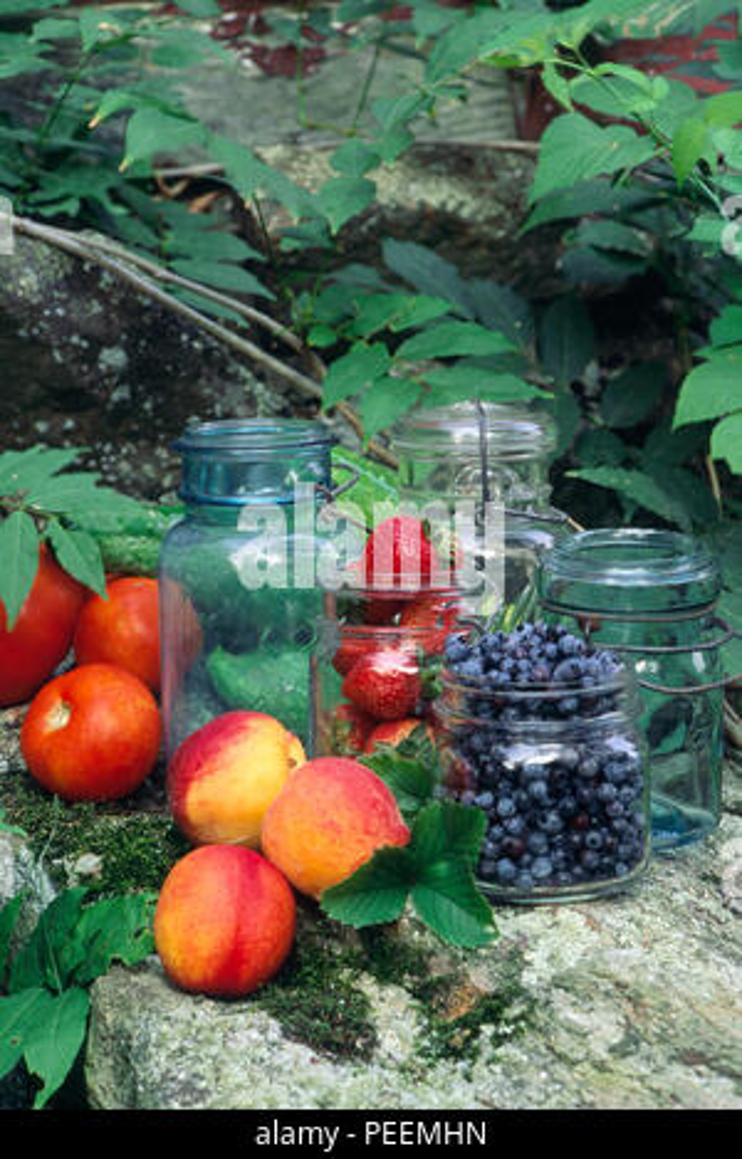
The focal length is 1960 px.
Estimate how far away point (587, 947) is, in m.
0.877
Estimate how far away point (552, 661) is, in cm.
90.9
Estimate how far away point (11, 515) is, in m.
1.052
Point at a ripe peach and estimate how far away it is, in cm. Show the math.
Position in the image: (223, 920)
Opposite edges: (208, 994), (241, 848)
Size in pixels = sqrt((241 - 208)^2 + (994 - 848)^2) = 150 px
Physical size ≈ 6.6 cm
Depth = focal length * physical size / size in pixels = 1960 * 6.6 / 150 = 86.2 cm
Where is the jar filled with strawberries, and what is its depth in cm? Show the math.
Position in the image: (384, 641)
Opposite edges: (349, 754), (419, 520)
Size in pixels = sqrt((419 - 349)^2 + (754 - 520)^2) = 244 px
Physical size ≈ 12.2 cm
Depth = focal length * physical size / size in pixels = 1960 * 12.2 / 244 = 98.0 cm
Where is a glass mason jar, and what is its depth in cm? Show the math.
Position in the image: (243, 574)
Opposite edges: (226, 710), (263, 421)
Size in pixels = sqrt((263 - 226)^2 + (710 - 421)^2) = 291 px
Physical size ≈ 15.7 cm
Depth = focal length * physical size / size in pixels = 1960 * 15.7 / 291 = 105.7 cm
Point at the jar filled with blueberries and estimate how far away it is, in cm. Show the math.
Position in the image: (545, 762)
Opposite edges: (508, 633), (584, 898)
Size in pixels = sqrt((584 - 508)^2 + (898 - 633)^2) = 276 px
Physical size ≈ 12.6 cm
Depth = focal length * physical size / size in pixels = 1960 * 12.6 / 276 = 89.5 cm
